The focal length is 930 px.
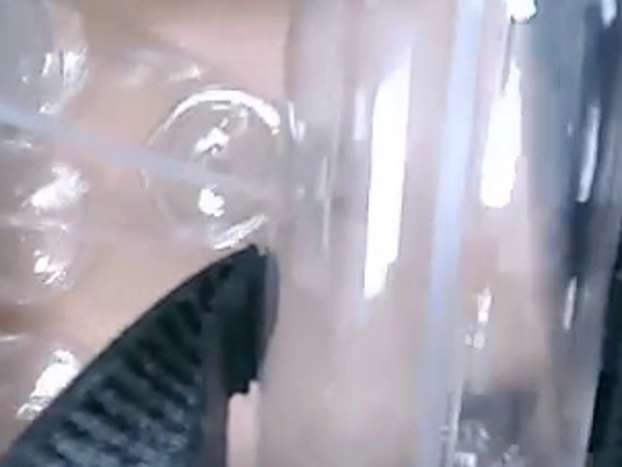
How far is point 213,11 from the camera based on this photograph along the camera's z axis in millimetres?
225

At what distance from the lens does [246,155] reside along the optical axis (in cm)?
21.9

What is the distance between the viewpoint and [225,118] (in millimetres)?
222

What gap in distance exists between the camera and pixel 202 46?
0.740ft

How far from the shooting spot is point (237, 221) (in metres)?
0.221

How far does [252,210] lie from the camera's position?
219 millimetres

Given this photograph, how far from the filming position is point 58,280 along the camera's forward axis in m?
0.240

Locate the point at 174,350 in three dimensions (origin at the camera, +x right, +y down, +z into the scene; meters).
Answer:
(-0.016, 0.014, 0.114)

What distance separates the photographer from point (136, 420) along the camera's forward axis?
0.103 m

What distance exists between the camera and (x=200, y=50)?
8.89 inches
